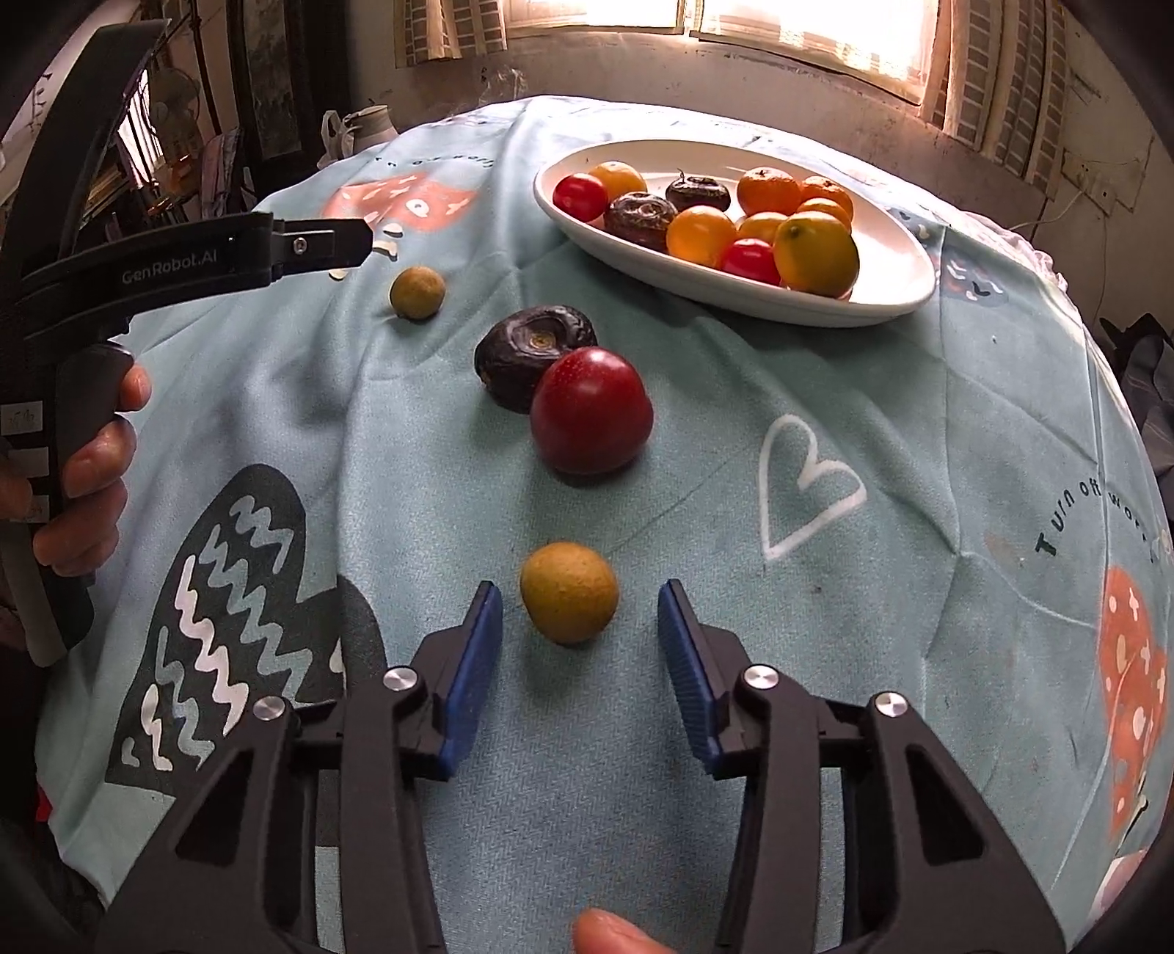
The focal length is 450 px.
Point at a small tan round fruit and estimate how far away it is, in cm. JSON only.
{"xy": [569, 593], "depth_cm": 10.8}
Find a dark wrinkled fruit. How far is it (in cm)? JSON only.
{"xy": [527, 349], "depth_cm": 16.0}
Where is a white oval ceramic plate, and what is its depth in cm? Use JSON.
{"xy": [899, 276], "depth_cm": 20.8}
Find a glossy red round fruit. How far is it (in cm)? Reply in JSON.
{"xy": [591, 420], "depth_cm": 13.1}
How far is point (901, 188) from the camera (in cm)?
36.5
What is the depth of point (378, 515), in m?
0.136
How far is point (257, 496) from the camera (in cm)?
14.7
